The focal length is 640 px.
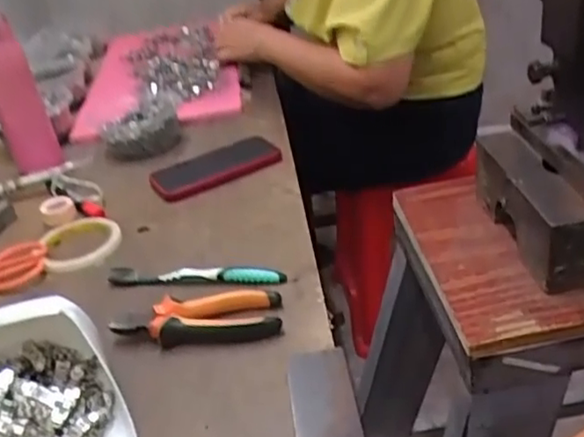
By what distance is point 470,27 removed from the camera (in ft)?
4.130

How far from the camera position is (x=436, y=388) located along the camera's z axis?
42.18 inches

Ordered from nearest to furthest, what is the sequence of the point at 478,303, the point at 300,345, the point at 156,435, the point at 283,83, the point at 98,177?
the point at 156,435 → the point at 300,345 → the point at 478,303 → the point at 98,177 → the point at 283,83

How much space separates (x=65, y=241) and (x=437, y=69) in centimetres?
75.4

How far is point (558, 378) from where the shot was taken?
23.61 inches

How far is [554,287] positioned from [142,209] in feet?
1.570

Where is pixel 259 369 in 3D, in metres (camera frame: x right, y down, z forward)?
(-0.028, 0.127, 0.531)

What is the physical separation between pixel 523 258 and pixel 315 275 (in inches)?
8.79

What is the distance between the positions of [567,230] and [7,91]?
72.4 centimetres

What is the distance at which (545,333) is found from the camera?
57.2 cm

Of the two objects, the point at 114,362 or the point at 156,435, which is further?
the point at 114,362

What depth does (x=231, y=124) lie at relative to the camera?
3.295 ft

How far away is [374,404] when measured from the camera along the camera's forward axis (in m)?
0.938

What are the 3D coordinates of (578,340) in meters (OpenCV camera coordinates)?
(0.266, 0.113, 0.575)

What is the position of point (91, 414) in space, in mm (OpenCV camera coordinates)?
(-152, 149, 487)

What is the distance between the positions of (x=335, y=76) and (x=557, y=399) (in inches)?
26.09

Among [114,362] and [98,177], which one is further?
[98,177]

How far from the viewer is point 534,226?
0.589 m

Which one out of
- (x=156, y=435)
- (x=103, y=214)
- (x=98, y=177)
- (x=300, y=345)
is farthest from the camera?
(x=98, y=177)

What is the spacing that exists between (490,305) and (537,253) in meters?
0.067

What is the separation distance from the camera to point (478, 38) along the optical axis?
4.239 feet

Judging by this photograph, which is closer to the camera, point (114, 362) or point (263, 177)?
point (114, 362)

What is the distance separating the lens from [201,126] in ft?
3.357
